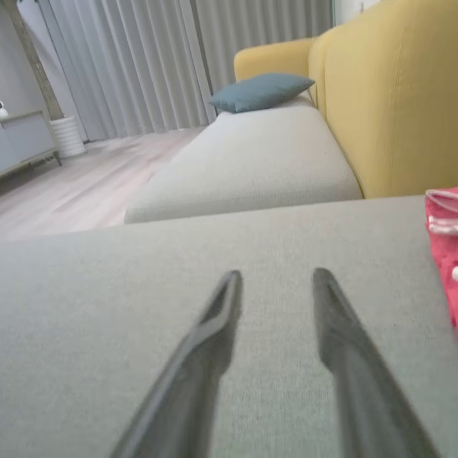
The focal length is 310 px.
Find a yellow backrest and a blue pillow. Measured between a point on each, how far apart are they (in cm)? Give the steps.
Yellow backrest: pixel (446, 69), depth ≈ 48.2 cm
Blue pillow: pixel (259, 93), depth ≈ 161.2 cm
Difference in the image plane ≈ 64.0 cm
Depth difference = 161.2 − 48.2 = 113.0 cm
Straight-line distance = √(difference in the image plane² + depth difference²) = √(64.0² + 113.0²) = 129.9 cm
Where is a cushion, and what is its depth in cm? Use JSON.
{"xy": [262, 161], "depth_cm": 76.4}
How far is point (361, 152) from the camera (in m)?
0.701
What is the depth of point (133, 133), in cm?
377.3
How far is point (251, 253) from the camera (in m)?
0.373
